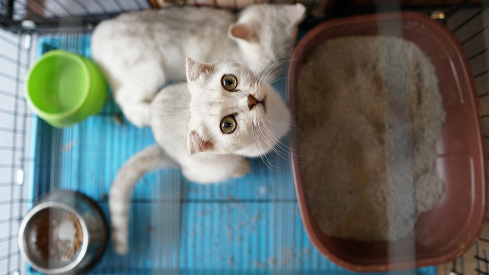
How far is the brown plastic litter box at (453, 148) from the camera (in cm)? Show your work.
Endpoints: (386, 12), (386, 270)
Real size ~ 37.9 cm
Apparent size = 270 - 12 = 258 px
Focal length ~ 340 px
Depth = focal length * real size / apparent size = 340 * 37.9 / 258 = 49.9 cm
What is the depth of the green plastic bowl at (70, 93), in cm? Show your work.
Endpoints: (24, 88), (107, 88)
Real size ~ 14.1 cm
Apparent size = 107 - 24 = 83 px
Depth = focal length * real size / apparent size = 340 * 14.1 / 83 = 57.8 cm
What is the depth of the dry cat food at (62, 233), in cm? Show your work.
Endpoints: (48, 209), (48, 264)
Real size ~ 9.0 cm
Apparent size = 264 - 209 = 55 px
Depth = focal length * real size / apparent size = 340 * 9.0 / 55 = 55.6 cm
